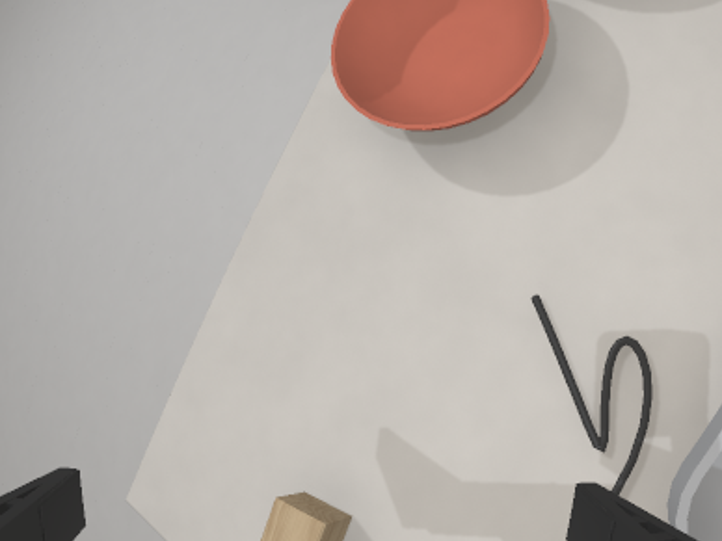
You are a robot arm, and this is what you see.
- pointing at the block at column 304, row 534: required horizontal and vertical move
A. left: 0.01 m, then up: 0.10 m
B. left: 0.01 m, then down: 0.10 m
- B
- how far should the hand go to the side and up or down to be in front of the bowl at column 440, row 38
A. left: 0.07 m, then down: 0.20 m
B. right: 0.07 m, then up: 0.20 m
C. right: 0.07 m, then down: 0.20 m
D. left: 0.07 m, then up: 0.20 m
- B
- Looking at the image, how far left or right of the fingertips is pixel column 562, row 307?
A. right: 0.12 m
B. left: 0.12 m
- A
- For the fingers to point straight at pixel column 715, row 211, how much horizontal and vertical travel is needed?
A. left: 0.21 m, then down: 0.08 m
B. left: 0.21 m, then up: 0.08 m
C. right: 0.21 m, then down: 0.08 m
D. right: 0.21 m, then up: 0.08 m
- D
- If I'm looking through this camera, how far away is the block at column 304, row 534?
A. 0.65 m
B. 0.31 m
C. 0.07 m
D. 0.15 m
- B
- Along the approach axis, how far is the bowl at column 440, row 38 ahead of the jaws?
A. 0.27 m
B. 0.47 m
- A
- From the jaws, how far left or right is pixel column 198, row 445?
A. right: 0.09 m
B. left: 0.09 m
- B
